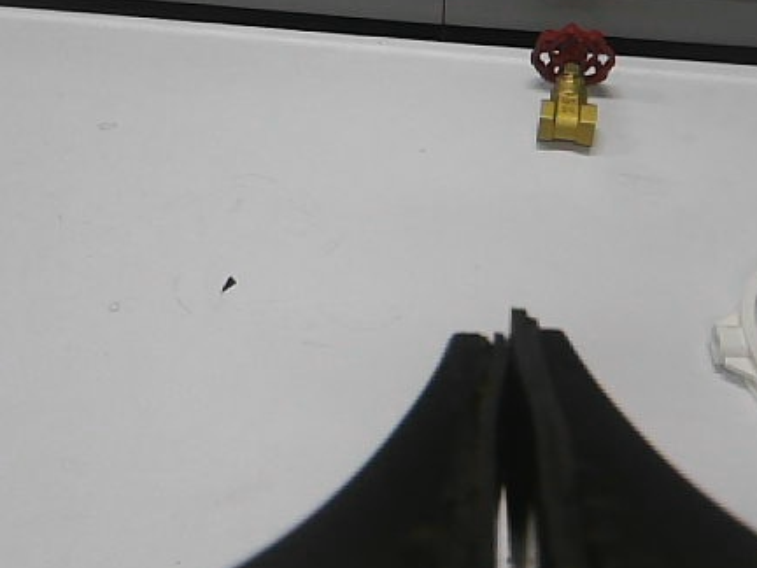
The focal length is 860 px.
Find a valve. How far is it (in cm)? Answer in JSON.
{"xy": [570, 55], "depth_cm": 53.0}
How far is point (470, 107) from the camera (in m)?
0.538
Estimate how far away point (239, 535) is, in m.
0.332
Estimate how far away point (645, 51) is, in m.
0.593
